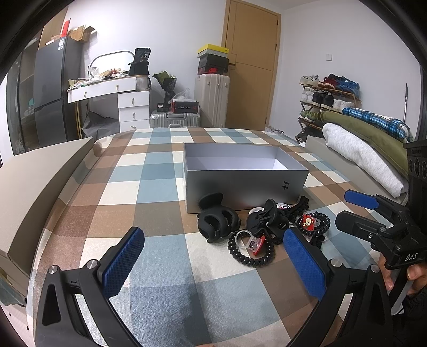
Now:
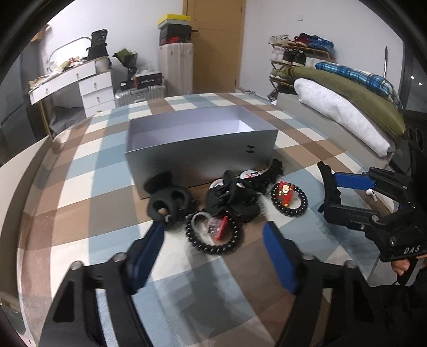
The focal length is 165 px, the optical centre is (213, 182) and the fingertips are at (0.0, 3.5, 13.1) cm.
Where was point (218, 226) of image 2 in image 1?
[257, 243]
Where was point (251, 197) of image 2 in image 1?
[284, 223]
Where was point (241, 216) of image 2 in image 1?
[275, 238]
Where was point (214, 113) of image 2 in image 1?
[254, 150]
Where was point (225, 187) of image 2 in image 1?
[266, 212]
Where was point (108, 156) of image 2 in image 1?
[153, 170]
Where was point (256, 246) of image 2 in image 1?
[283, 264]
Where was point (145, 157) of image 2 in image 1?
[199, 177]
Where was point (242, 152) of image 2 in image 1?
[278, 187]
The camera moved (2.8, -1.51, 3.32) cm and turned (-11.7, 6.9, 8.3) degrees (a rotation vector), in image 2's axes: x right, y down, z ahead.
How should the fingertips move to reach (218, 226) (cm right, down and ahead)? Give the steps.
Same point in image 1: (257, 243)
Lens distortion: too large to triangulate
Estimated depth ≈ 13.8 cm
Right of the camera = (x - centre x) × depth / focal length = (218 - 213) × 13.8 / 165 = 0.4 cm
Down from the camera = (y - centre y) × depth / focal length = (226 - 182) × 13.8 / 165 = 3.7 cm
Offset = (right, down, depth) - fingertips = (0.4, 3.7, 13.8) - (0.0, 3.5, 13.1) = (0.4, 0.2, 0.7) cm
Between the fingers? maybe
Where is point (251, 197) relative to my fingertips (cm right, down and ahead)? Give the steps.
Same point in image 1: (284, 223)
Lens distortion: too large to triangulate
Estimated depth ≈ 15.5 cm
Right of the camera = (x - centre x) × depth / focal length = (251 - 213) × 15.5 / 165 = 3.6 cm
Down from the camera = (y - centre y) × depth / focal length = (197 - 182) × 15.5 / 165 = 1.4 cm
Offset = (right, down, depth) - fingertips = (3.6, 1.4, 15.5) - (0.0, 3.5, 13.1) = (3.6, -2.1, 2.4) cm
Between the fingers? no
